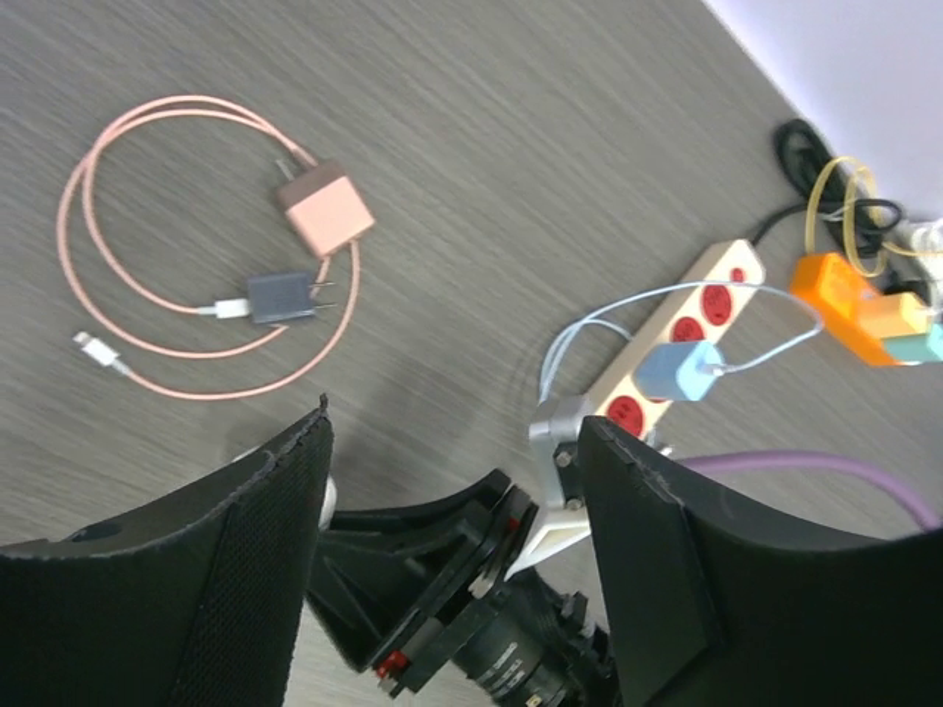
Q: Between saying the light blue plug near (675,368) is on the photo's right and saying it is on the photo's left, which is the mistake, the first or the second?
A: The second.
Q: Turning the image 90 degrees clockwise, in which half would the beige power strip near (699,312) land, bottom or top?
A: Bottom.
Q: Does dragging the beige power strip rightward take it away from the middle of the image?
A: Yes.
Q: Would you disagree or agree with calling it a mistake to say the light blue plug is right of the gripper from the camera's view?
A: Disagree.
